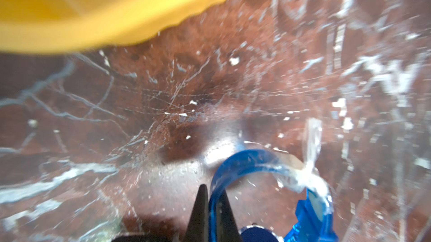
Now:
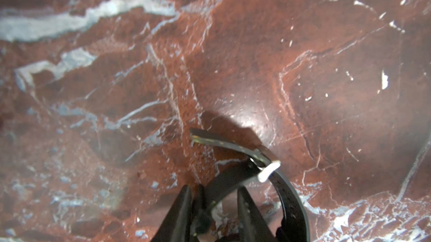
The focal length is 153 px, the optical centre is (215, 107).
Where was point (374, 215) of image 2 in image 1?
out of view
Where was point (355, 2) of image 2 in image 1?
[245, 142]
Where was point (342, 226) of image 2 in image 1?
out of view
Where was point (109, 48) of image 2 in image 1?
[70, 196]
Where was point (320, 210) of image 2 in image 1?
out of view
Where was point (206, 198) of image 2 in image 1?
moved
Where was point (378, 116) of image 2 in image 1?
[281, 204]
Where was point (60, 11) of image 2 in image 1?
[35, 181]
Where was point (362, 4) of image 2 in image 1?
[251, 142]
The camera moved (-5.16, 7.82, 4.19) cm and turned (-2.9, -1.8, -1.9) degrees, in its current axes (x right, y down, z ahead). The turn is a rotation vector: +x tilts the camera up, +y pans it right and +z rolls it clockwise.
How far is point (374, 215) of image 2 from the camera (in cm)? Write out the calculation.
Match in image 1: out of view, so can't triangulate
Depth by eye ≈ 13.8 cm
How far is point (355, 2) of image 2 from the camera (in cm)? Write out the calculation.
Match in image 1: (245, 142)
Lens distortion: small, but non-square pixels can throw off triangulation
Depth by eye ≈ 8.7 cm
